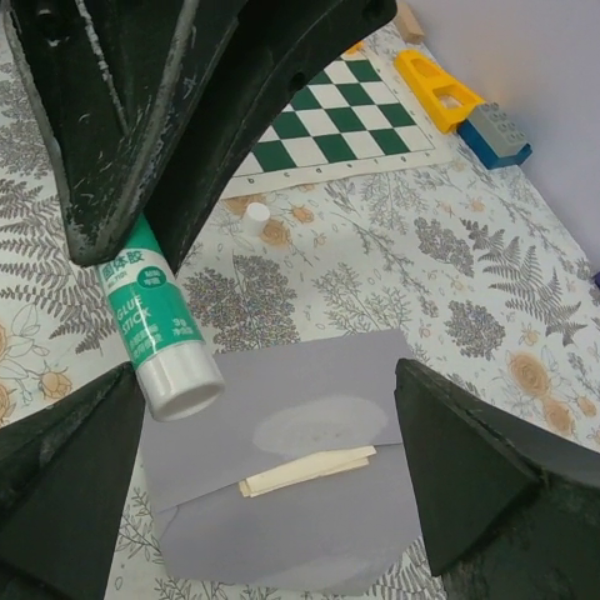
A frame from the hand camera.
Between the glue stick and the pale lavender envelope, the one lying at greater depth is the pale lavender envelope.
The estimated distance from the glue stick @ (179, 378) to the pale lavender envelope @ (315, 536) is 24.6 cm.
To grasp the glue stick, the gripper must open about 1.7 cm.
